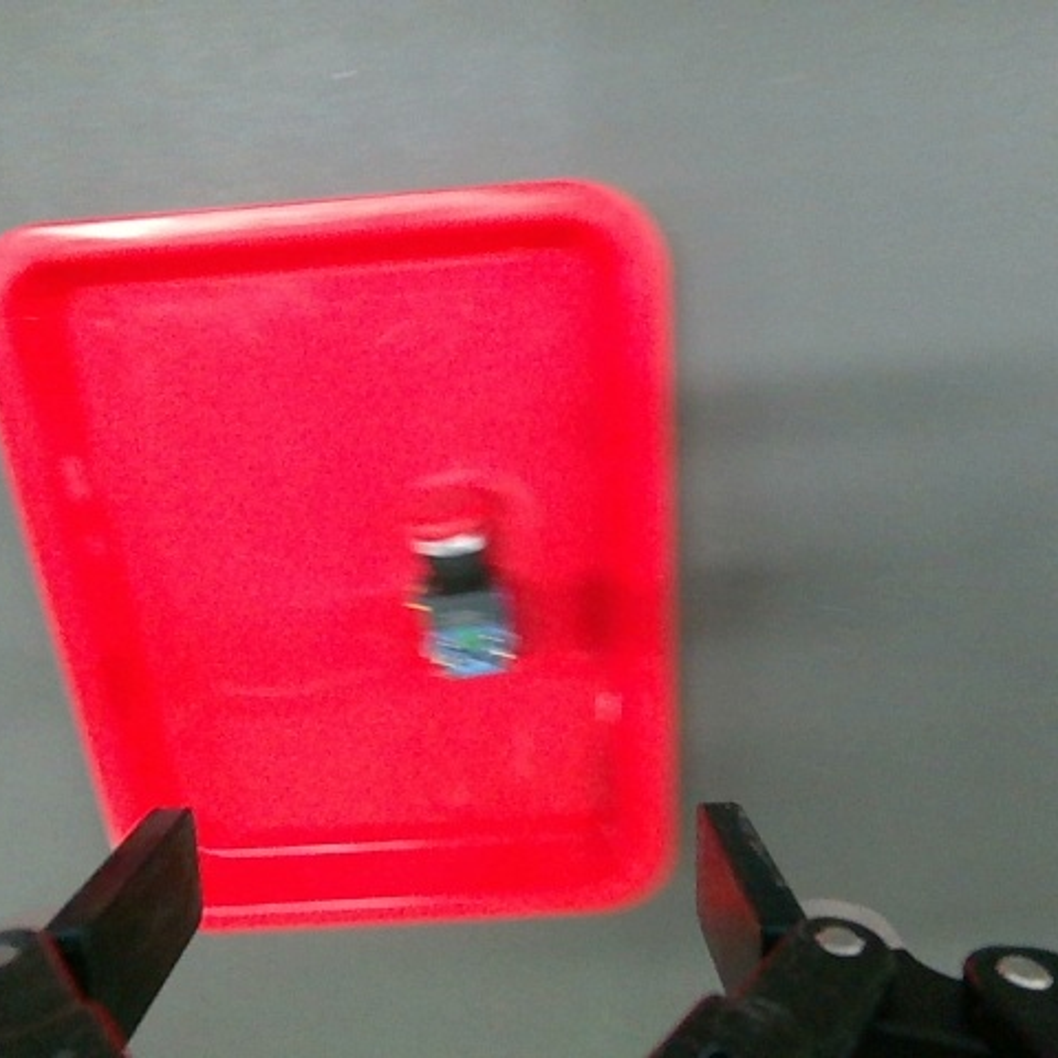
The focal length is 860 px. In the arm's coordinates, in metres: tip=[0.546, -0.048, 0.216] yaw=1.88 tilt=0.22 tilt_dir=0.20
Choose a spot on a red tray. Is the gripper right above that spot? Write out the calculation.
Red tray: pixel (190, 444)
Where the gripper would land: (490, 539)
Offset right in the picture ≈ -0.128 m
Offset up in the picture ≈ 0.039 m
Picture right, in the arm's axes = (cos(yaw), sin(yaw)) = (cos(1.88), sin(1.88)) = (-0.304, 0.953)
Picture up, in the arm's axes = (-sin(yaw), cos(yaw)) = (-0.953, -0.304)
Move = offset right × picture right + offset up × picture up = -0.128 × (-0.304, 0.953) + 0.039 × (-0.953, -0.304) = (0.002, -0.134) m
Target = tip + move = (0.546, -0.048) + (0.002, -0.134) = (0.548, -0.182) m
Distance to move = √(0.002² + (-0.134)²) = 0.134 m
Lined up (within 0.02 m)? 0.134 ≥ 0.02, so no
